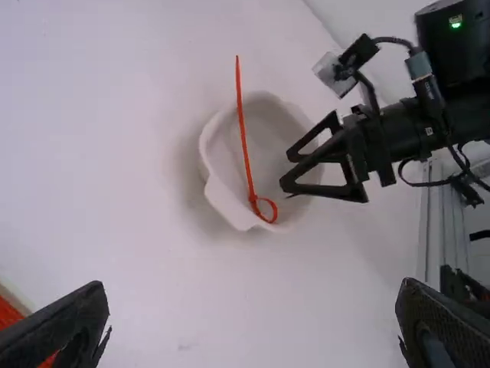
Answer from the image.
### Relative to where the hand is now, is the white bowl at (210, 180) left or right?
left

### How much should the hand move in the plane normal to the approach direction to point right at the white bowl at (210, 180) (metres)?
0.038 left; 0.045 down

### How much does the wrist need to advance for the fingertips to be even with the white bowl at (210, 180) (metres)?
0.183

